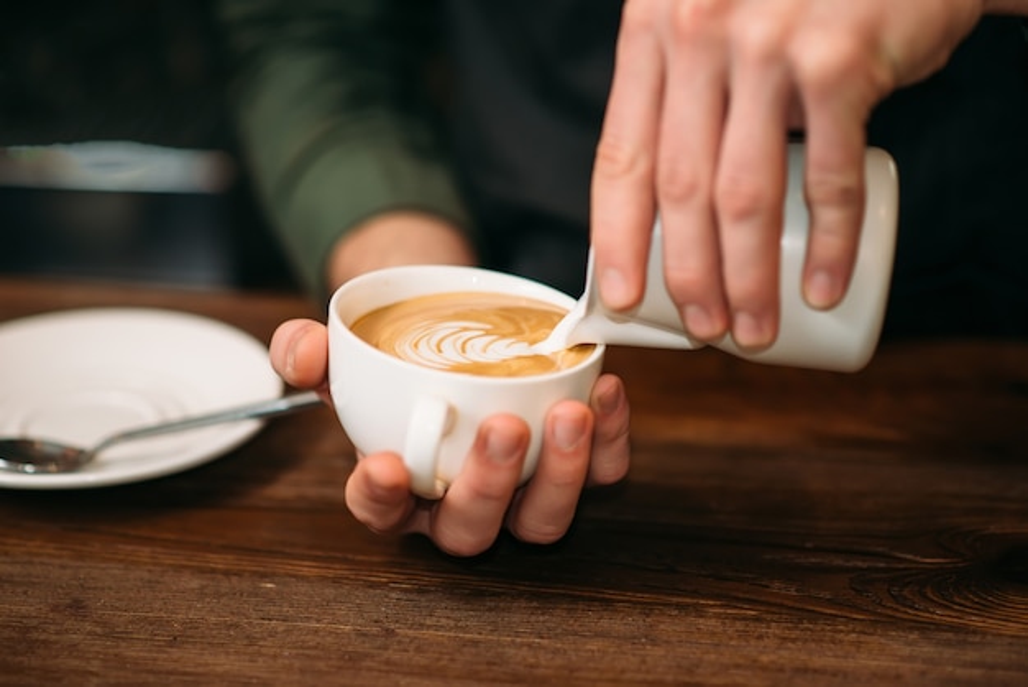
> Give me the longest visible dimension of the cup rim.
10.0 cm
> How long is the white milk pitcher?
11.4 cm
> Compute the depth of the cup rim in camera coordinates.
58.8 cm
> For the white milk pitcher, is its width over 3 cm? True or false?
True
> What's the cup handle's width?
1.1 cm
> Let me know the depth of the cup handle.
49.8 cm
